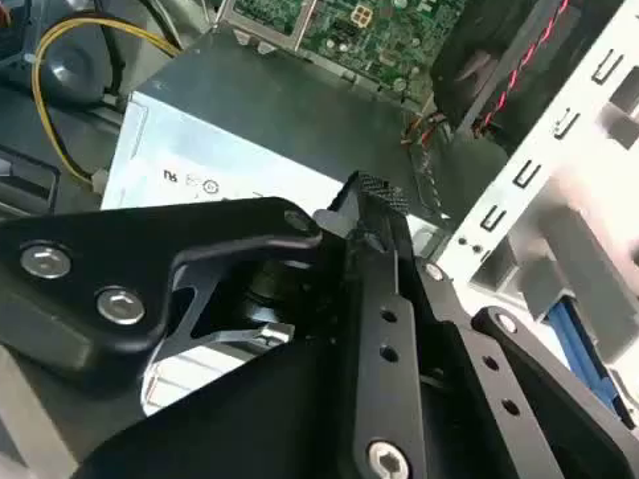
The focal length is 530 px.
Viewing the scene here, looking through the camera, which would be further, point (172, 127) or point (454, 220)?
point (454, 220)

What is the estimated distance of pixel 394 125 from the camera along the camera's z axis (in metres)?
0.304

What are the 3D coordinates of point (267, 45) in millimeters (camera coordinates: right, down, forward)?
(-29, -111, 298)

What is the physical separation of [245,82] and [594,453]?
0.714 ft

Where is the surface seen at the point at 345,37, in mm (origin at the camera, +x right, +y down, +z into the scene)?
(16, -123, 318)

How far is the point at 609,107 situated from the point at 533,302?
0.152m

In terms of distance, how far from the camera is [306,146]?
0.231 meters

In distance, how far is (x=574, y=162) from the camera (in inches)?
14.30

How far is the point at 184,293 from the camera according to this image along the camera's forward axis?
0.099 meters

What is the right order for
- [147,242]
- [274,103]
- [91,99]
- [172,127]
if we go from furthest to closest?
1. [91,99]
2. [274,103]
3. [172,127]
4. [147,242]

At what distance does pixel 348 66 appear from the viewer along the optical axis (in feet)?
1.077

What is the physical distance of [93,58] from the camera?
1.127 feet

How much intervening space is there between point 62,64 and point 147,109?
184 mm

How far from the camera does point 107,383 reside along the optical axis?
0.240ft

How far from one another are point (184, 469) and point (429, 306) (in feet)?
0.221

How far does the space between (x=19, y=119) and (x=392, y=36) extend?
0.766ft

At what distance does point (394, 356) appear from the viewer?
8.8 cm

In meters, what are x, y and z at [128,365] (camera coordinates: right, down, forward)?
(-0.026, 0.017, 0.073)

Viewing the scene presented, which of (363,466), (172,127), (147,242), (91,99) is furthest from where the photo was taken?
(91,99)

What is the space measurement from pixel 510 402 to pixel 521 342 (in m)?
0.030

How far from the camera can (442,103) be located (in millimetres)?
242

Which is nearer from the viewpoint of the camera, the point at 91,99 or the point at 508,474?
the point at 508,474
